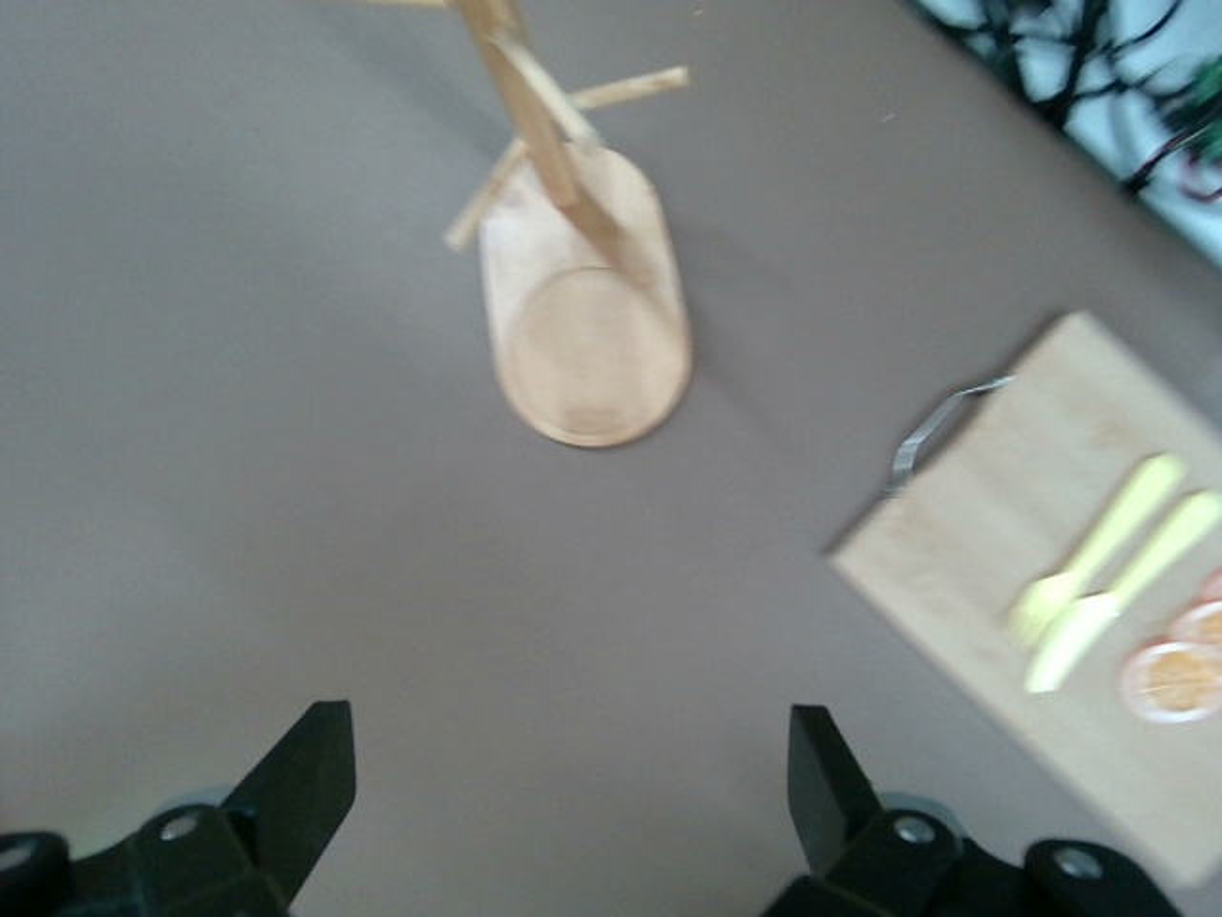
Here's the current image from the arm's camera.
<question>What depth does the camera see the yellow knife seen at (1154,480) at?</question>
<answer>0.49 metres</answer>
